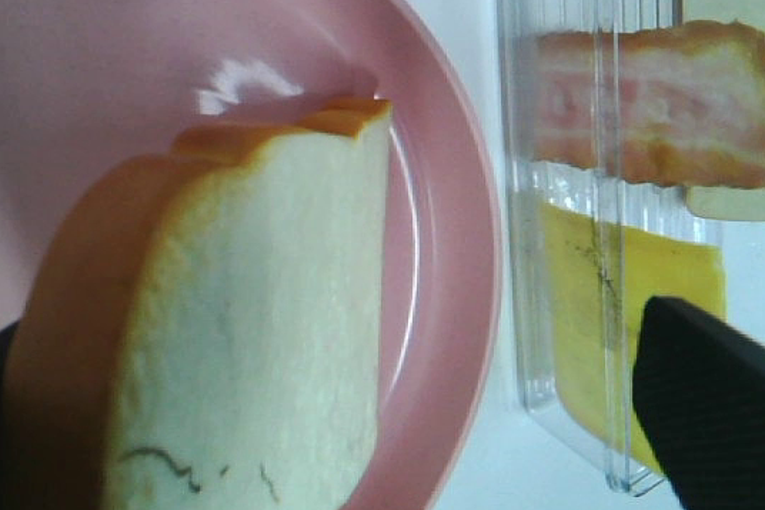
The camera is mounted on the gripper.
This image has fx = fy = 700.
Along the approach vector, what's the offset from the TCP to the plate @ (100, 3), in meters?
0.07
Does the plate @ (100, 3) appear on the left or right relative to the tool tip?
left
